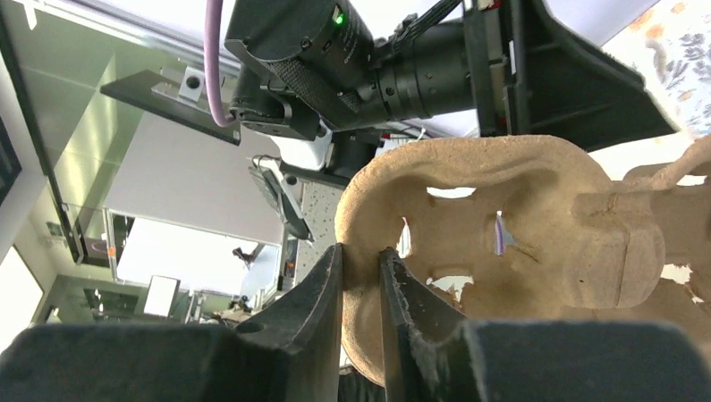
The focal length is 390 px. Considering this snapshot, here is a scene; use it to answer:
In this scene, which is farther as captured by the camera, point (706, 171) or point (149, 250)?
point (149, 250)

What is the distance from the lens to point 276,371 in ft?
0.154

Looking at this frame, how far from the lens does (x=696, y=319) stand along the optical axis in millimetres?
149

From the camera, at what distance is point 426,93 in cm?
23.3

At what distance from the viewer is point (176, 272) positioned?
2.814 meters

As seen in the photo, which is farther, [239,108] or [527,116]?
[239,108]

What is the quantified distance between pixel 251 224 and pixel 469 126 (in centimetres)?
175.2

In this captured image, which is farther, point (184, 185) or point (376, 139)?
point (184, 185)

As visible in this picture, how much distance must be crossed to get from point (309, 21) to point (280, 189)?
0.553m

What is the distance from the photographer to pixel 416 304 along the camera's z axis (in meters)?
0.084

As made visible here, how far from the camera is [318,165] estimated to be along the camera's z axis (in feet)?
1.682

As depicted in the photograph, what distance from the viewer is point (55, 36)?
2674 millimetres

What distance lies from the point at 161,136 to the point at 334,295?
252.8 centimetres

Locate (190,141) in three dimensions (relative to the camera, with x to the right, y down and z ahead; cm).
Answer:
(-100.3, -36.1, 236.3)

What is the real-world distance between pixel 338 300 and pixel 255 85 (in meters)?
0.218

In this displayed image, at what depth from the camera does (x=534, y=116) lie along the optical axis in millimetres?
213

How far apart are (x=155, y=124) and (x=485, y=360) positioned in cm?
263.0

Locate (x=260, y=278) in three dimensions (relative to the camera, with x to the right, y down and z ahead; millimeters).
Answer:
(-626, 511, 2572)

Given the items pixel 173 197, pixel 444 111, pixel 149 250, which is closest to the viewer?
pixel 444 111

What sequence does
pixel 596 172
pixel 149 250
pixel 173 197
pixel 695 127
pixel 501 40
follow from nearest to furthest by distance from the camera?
pixel 596 172 → pixel 501 40 → pixel 695 127 → pixel 173 197 → pixel 149 250

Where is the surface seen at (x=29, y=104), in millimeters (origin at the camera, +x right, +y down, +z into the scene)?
(-2446, -728, 2927)

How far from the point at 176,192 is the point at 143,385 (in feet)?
7.974

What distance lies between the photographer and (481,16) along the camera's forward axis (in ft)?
0.633
